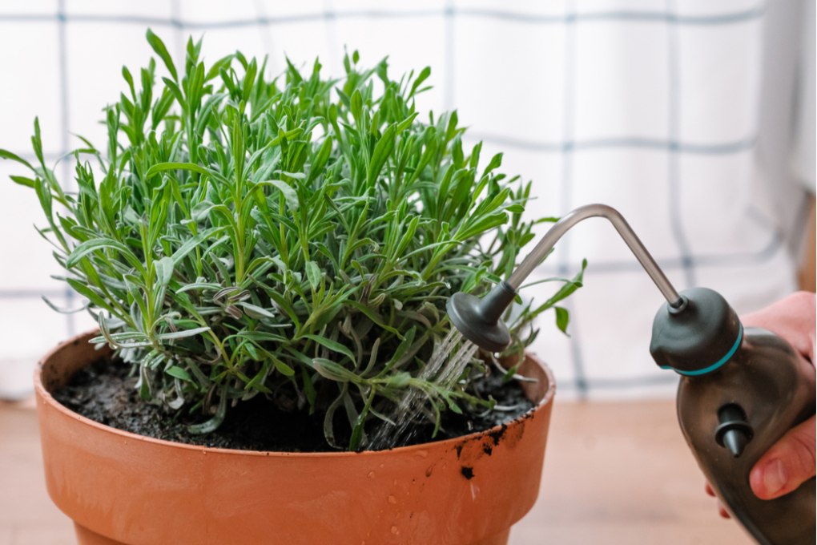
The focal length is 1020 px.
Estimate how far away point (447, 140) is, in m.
0.461
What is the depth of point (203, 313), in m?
0.413
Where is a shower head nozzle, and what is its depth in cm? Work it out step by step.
Pixel: (483, 317)
Edge pixels: (453, 294), (509, 338)
Span in the image = sqrt((509 - 453)^2 + (338 - 294)^2) = 71 px
True span: about 2.7 cm
Distance from the camera = focal length * true span / span in the image = 1020 * 2.7 / 71 = 38.8 cm
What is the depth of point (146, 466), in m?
0.398
